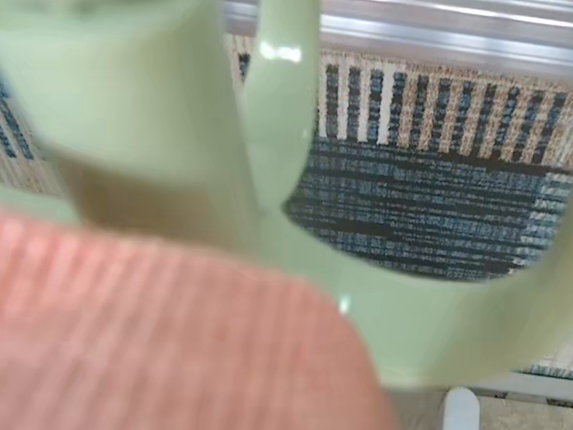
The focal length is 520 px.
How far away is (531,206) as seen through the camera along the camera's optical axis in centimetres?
39.0

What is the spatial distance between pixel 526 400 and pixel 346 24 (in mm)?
419

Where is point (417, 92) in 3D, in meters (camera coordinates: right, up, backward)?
(0.090, 0.077, -0.341)

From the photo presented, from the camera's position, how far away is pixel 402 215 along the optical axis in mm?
430

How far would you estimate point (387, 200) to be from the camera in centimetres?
42.1

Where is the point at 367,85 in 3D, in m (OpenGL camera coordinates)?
(0.056, 0.082, -0.345)

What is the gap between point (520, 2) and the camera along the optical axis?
0.780 ft

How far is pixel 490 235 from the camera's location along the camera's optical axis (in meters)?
0.422

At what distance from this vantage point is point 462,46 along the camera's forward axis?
250 millimetres

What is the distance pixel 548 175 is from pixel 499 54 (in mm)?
155

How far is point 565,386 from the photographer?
0.513 m

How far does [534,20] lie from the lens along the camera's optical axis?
0.768 ft

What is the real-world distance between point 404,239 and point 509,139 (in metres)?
0.133

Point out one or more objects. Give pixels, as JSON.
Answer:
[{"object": "pale green hook", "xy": [134, 106]}]
